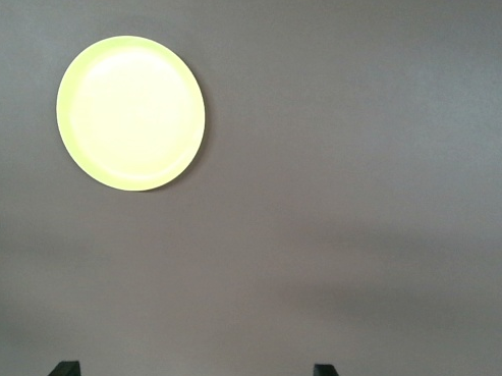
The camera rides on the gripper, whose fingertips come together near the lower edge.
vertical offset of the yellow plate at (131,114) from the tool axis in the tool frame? 16.5 cm up
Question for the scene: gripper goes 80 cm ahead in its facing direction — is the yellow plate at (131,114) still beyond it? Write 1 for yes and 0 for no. 0
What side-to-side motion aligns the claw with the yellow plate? 10.8 cm to the left
